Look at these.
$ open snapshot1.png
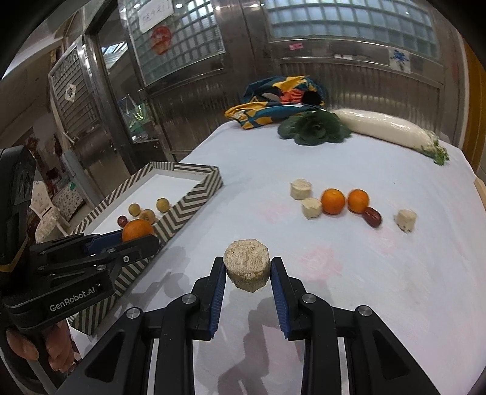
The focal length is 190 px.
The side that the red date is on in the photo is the right.
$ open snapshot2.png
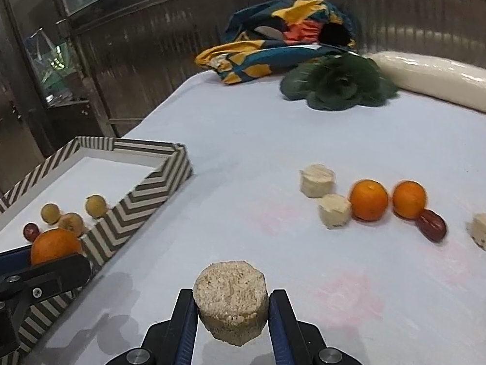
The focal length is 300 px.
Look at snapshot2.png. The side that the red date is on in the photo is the right.
